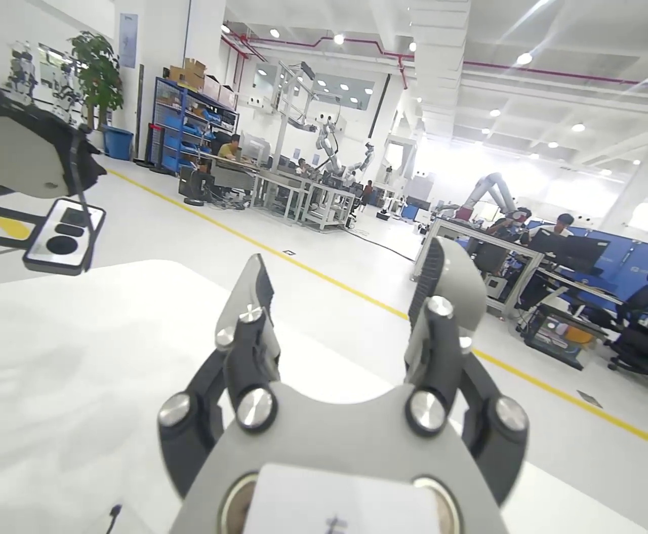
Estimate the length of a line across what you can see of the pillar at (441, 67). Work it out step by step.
Real span ≈ 85.6 cm
Edge pixels: (414, 64), (462, 70)
Apparent span = √((462 - 414)² + (70 - 64)²) = 48 px
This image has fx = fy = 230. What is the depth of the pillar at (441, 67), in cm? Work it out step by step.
Distance from the camera = focal length × real span / apparent span = 230 × 85.6 / 48 = 410.2 cm
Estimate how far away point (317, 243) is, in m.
3.360
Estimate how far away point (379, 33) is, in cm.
416.3
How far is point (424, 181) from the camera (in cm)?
605.8
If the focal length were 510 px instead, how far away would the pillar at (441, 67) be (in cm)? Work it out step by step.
Distance from the camera = focal length × real span / apparent span = 510 × 85.6 / 48 = 909.5 cm
